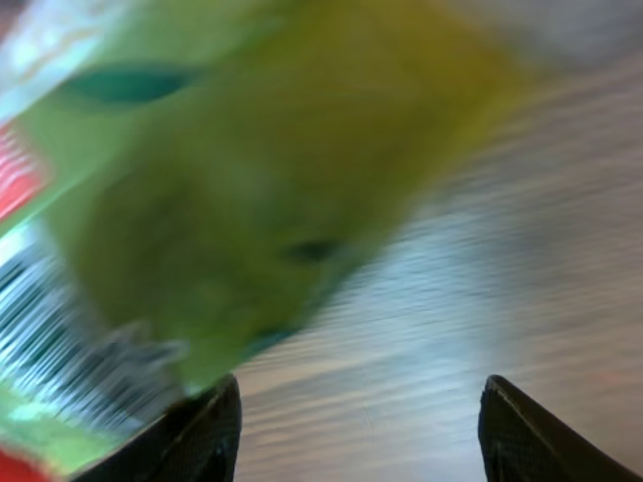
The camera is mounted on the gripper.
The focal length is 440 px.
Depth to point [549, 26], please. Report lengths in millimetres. Roughly 85 millimetres.
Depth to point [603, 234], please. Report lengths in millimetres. Roughly 114 millimetres.
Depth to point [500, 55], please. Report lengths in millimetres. Roughly 90 millimetres.
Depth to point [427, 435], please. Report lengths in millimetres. Roughly 180 millimetres.
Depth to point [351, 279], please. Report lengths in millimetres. Roughly 130 millimetres.
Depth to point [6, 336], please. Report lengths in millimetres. Roughly 69 millimetres.
